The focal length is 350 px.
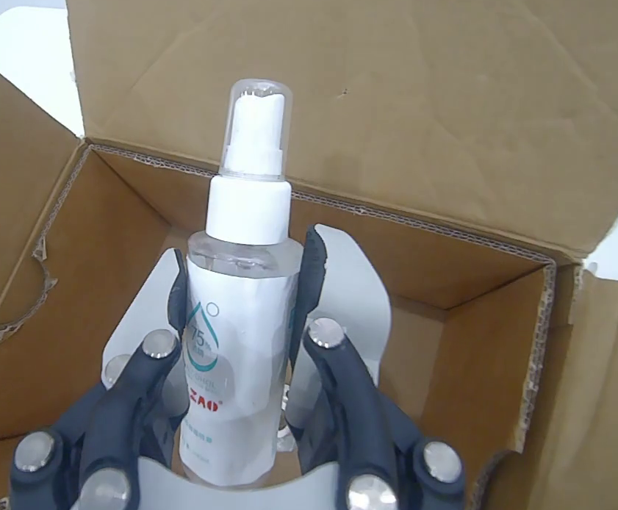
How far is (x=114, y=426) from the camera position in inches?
2.45

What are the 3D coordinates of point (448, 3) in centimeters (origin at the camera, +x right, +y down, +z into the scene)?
(5.8, -10.4, 15.1)

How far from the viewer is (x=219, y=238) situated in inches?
4.32

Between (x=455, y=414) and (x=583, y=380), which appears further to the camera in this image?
(x=455, y=414)

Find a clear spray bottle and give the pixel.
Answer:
(248, 177)

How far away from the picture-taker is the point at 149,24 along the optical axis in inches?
6.94

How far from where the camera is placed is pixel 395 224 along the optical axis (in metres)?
0.201

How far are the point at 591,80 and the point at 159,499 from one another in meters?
0.200

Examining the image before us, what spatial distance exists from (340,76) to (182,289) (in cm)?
12.6

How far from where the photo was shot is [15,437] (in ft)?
0.729

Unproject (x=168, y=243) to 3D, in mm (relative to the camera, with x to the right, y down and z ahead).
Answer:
(-151, -12, 359)

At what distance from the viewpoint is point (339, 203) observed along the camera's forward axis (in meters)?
0.203

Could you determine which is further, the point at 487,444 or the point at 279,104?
the point at 487,444

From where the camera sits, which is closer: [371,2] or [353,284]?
[353,284]

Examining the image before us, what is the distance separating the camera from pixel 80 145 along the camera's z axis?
0.222 meters

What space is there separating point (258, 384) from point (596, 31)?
18.5 centimetres

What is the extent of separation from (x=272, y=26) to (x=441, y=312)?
266 mm

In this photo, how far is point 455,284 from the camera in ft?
0.850
